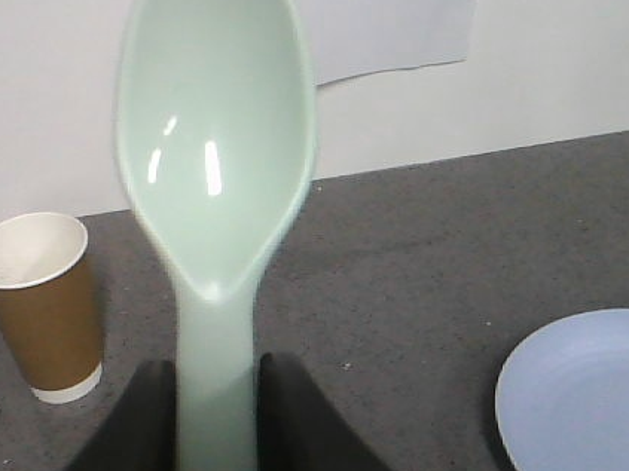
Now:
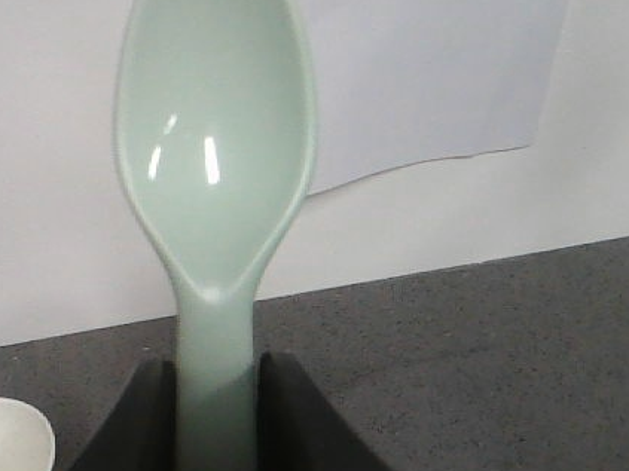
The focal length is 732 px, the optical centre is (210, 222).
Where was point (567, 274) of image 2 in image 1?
[495, 169]
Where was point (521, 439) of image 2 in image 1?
[441, 274]
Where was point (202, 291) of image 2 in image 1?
moved
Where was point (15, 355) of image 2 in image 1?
hidden
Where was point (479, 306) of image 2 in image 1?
[422, 192]
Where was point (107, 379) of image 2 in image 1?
[123, 244]
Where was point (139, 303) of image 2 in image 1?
hidden
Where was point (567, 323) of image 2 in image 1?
[490, 201]
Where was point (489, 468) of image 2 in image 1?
[415, 292]
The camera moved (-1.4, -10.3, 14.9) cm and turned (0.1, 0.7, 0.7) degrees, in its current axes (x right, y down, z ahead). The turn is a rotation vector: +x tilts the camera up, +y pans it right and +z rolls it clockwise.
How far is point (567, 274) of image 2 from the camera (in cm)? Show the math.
Same point in image 1: (495, 169)
Lens distortion: small
With the camera's turn undone = (495, 169) rotated by (-0.1, -0.7, -0.7) degrees = (484, 167)
Disparity in y = 167 - 274 = -107 px
Pixels from centre = 167 - 222 = -55 px
Depth = (focal length * move down - pixels from centre * move ahead) / disparity = (732 * (-10.3) - (-55) * 14.9) / (-107) = (-7539.6 - (-819.5)) / (-107) = -6720.1 / (-107) = 62.8 cm
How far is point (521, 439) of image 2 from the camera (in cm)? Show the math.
Same point in image 1: (441, 274)
Lens distortion: small
With the camera's turn undone = (441, 274) rotated by (-0.1, -0.7, -0.7) degrees = (432, 272)
Disparity in y = 272 - 439 = -167 px
Pixels from centre = 272 - 222 = 50 px
Depth = (focal length * move down - pixels from centre * move ahead) / disparity = (732 * (-10.3) - 50 * 14.9) / (-167) = (-7539.6 - 745) / (-167) = -8284.6 / (-167) = 49.6 cm
